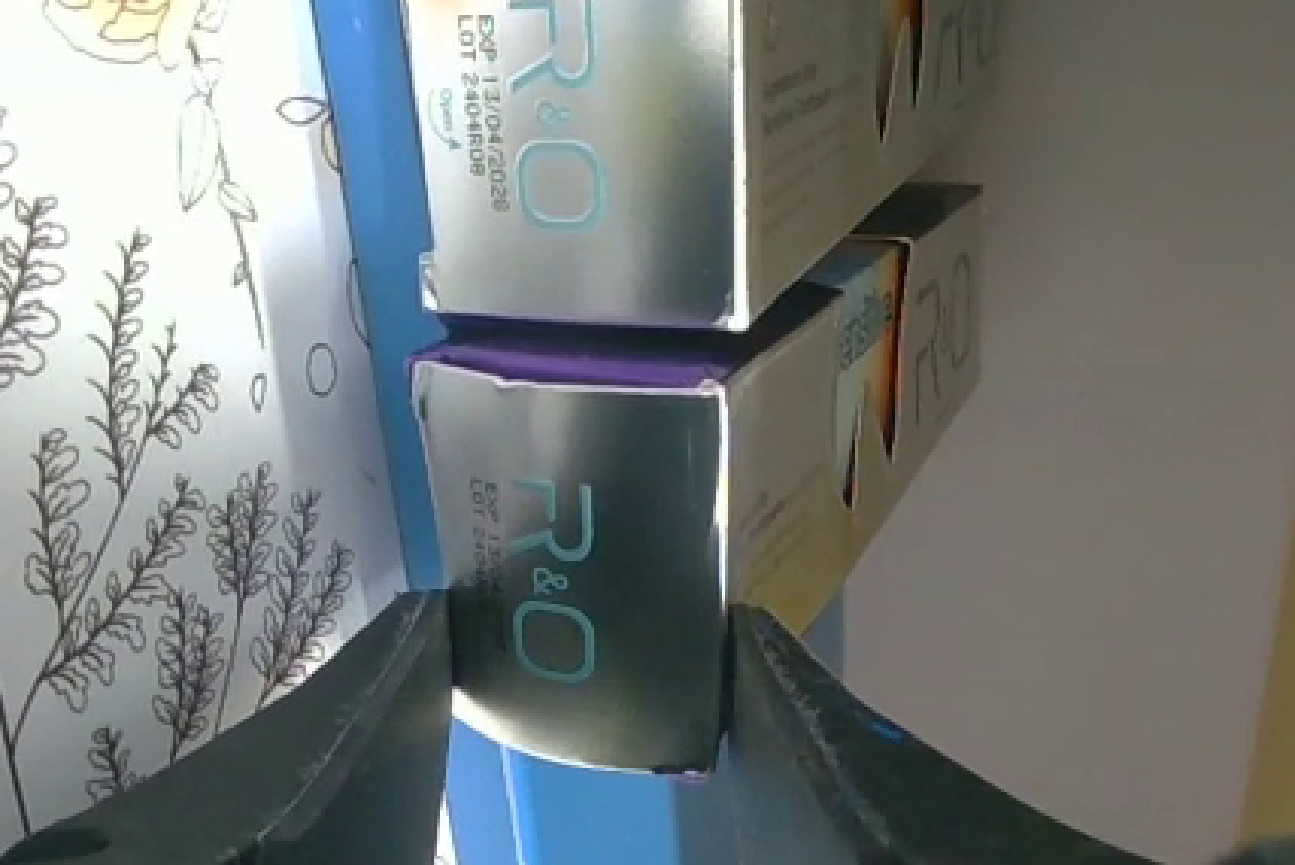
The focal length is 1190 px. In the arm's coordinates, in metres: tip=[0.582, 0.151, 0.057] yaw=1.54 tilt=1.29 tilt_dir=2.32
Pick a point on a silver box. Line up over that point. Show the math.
Silver box: at (683, 65)
Going straight down, the gripper lands at: (583, 631)
Gap right in the image ≈ -0.017 m, ignoring height (the point only appears right of the landing spot because of the viewpoint)
Gap up in the image ≈ 0.064 m
Image right, in the arm's axes = (cos(yaw), sin(yaw)) = (cos(1.54), sin(1.54)) = (0.031, 1.000)
Image up, in the arm's axes = (-sin(yaw), cos(yaw)) = (-1.000, 0.031)
Move = gap right * image right + gap up * image up = -0.017 * (0.031, 1.000) + 0.064 * (-1.000, 0.031) = (-0.065, -0.015) m
New position = tip + move = (0.582, 0.151) + (-0.065, -0.015) = (0.517, 0.136) m
Distance to move = sqrt((-0.065)^2 + (-0.015)^2) = 0.067 m
Lined up before moving (within 0.02 m)? 0.067 >= 0.02, so no
